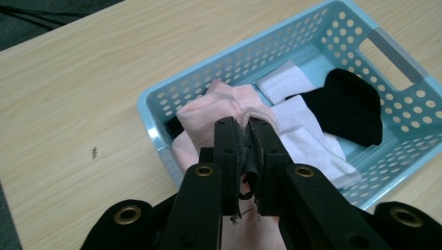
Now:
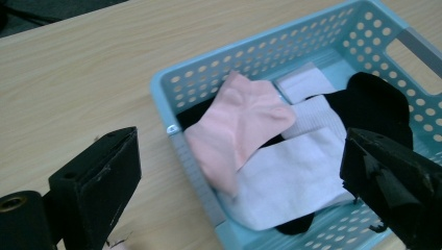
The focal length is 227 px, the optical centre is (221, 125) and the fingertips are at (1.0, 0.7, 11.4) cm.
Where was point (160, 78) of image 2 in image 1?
[145, 97]
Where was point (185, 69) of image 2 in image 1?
[168, 86]
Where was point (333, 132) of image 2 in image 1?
[308, 132]
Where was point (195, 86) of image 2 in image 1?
[180, 97]
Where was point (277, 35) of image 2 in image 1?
[254, 44]
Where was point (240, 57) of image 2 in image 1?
[220, 67]
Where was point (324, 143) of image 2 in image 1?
[301, 142]
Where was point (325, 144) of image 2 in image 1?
[302, 143]
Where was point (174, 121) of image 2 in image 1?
[160, 135]
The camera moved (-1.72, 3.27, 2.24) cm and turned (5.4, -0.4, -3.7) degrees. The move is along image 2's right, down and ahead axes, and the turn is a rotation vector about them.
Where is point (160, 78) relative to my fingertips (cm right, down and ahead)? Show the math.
In image 1: (145, 97)
Lens distortion: small
Corrected for the turn = (145, 97) rotated by (-5.4, 0.4, 3.7) degrees = (149, 114)
Shift in y = 114 - 78 = 36 px
Pixels from centre = 114 - 125 = -11 px
Depth = (focal length * move down - pixels from centre * move ahead) / shift = (227 * 3.27 - (-11) * 2.24) / 36 = (742.29 - (-24.64)) / 36 = 766.93 / 36 = 21.3 cm
Right of the camera = (x - centre x) * depth / focal length = (160 - 221) * 21.3 / 227 = -5.7 cm
Down from the camera = (y - centre y) * depth / focal length = (78 - 125) * 21.3 / 227 = -4.4 cm
Offset = (right, down, depth) - fingertips = (-5.7, -4.4, 21.3) - (1.0, 0.7, 11.4) = (-6.7, -5.1, 9.9) cm
Is that point where the fingertips would close? no
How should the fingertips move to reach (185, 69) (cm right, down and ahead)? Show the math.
In image 1: (168, 86)
Lens distortion: small
Corrected for the turn = (168, 86) rotated by (-5.4, 0.4, 3.7) degrees = (172, 105)
Shift in y = 105 - 69 = 36 px
Pixels from centre = 105 - 125 = -20 px
Depth = (focal length * move down - pixels from centre * move ahead) / shift = (227 * 3.27 - (-20) * 2.24) / 36 = (742.29 - (-44.8)) / 36 = 787.09 / 36 = 21.9 cm
Right of the camera = (x - centre x) * depth / focal length = (185 - 221) * 21.9 / 227 = -3.5 cm
Down from the camera = (y - centre y) * depth / focal length = (69 - 125) * 21.9 / 227 = -5.4 cm
Offset = (right, down, depth) - fingertips = (-3.5, -5.4, 21.9) - (1.0, 0.7, 11.4) = (-4.5, -6.1, 10.5) cm
Is that point where the fingertips would close? no
